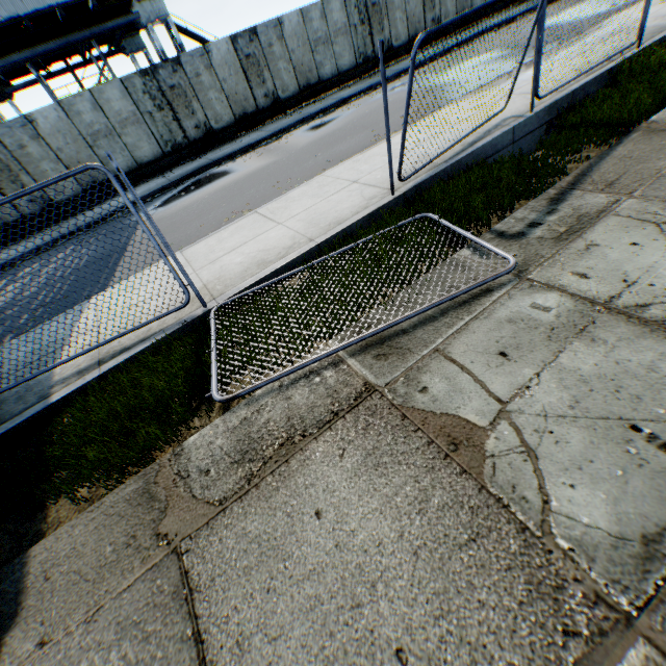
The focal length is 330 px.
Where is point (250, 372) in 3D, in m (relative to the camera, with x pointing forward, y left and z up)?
(3.73, 0.93, -0.44)

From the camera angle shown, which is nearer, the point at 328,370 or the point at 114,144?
the point at 328,370

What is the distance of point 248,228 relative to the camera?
6.92m

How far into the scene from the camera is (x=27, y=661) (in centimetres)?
228

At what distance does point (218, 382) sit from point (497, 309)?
9.96 ft

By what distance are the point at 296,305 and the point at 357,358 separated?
1.50 m

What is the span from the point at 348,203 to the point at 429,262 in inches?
104

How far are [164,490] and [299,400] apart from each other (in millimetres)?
1400

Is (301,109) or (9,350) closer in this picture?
(9,350)

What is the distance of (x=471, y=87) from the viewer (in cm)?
1051

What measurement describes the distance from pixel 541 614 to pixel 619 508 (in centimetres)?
76

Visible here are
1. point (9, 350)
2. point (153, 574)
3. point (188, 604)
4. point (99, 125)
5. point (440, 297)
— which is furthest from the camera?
point (99, 125)

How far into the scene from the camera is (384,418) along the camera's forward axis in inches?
110

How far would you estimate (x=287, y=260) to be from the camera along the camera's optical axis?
17.6ft

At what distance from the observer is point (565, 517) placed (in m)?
1.97

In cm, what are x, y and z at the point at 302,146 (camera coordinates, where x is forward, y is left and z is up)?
(1164, 107, 653)

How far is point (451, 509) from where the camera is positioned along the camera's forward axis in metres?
2.18

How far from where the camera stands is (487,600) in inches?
71.5

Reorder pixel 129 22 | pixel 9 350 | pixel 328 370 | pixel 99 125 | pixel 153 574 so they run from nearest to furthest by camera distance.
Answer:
pixel 153 574 → pixel 328 370 → pixel 9 350 → pixel 99 125 → pixel 129 22

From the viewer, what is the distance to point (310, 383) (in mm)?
3330

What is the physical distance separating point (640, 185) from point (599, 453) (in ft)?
12.4

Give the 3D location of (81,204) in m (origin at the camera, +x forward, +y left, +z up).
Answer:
(14.13, 10.67, 5.45)

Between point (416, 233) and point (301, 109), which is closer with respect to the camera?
point (416, 233)
